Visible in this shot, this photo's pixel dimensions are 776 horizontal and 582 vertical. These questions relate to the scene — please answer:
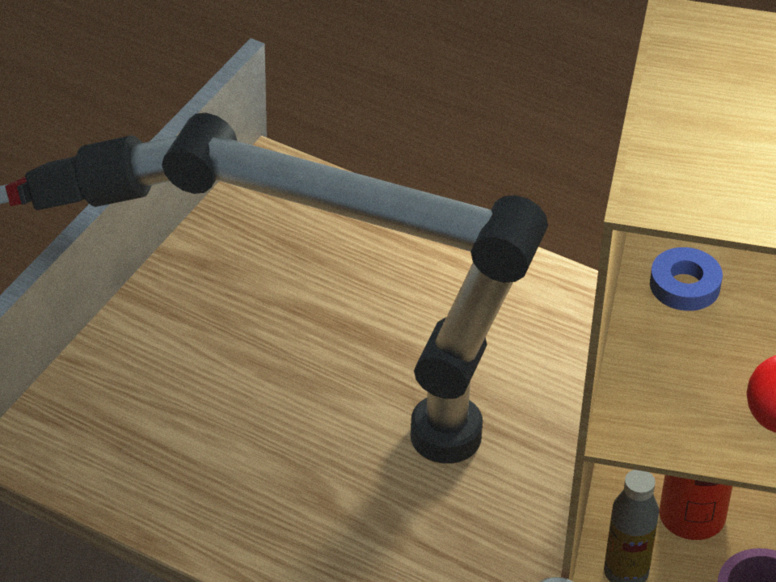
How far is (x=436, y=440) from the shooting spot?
248.5 cm

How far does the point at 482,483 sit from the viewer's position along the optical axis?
2.490 metres

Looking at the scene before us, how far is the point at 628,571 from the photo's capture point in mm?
2365

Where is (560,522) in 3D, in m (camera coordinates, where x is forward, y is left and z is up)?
(2.455, -0.182, -0.245)

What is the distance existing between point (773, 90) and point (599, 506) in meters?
0.597

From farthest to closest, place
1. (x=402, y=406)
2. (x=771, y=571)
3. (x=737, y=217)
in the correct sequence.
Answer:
(x=402, y=406) > (x=771, y=571) > (x=737, y=217)

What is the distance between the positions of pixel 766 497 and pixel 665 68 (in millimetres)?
613

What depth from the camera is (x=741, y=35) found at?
82.22 inches

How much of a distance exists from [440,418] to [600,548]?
0.720ft

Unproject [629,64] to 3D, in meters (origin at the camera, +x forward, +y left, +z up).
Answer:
(3.978, -0.413, 0.388)

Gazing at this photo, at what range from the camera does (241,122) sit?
2.809 m

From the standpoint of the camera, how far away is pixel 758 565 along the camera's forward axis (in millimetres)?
2369

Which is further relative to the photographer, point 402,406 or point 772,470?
point 402,406

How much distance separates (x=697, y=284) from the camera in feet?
7.398

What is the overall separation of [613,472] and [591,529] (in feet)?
0.272

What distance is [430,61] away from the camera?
156.43 inches

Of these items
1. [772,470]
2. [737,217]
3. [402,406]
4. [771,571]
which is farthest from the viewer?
[402,406]

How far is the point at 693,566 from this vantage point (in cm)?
240.8

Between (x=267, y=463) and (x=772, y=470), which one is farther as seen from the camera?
(x=267, y=463)

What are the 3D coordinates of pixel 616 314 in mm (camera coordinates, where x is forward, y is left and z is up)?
(2250, -221, -23)

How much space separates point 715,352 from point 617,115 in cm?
170.3

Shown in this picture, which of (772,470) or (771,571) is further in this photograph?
(771,571)

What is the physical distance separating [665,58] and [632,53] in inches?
76.89
